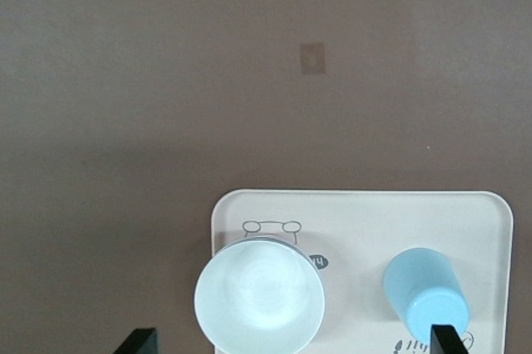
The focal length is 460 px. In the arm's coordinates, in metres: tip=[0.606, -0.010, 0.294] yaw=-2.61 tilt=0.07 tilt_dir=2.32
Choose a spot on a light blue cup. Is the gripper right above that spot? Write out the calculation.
Light blue cup: at (420, 283)
Going straight down, the gripper lands at: (311, 178)
Offset right in the picture ≈ 0.096 m
Offset up in the picture ≈ -0.085 m
Picture right, in the arm's axes = (cos(yaw), sin(yaw)) = (cos(-2.61), sin(-2.61)) = (-0.862, -0.507)
Picture up, in the arm's axes = (-sin(yaw), cos(yaw)) = (0.507, -0.862)
Move = offset right × picture right + offset up × picture up = 0.096 × (-0.862, -0.507) + (-0.085) × (0.507, -0.862) = (-0.126, 0.025) m
Goal = tip + move = (0.606, -0.010) + (-0.126, 0.025) = (0.480, 0.015) m
Distance to move = √((-0.126)² + 0.025²) = 0.128 m
Lined up (within 0.02 m)? 0.128 ≥ 0.02, so no
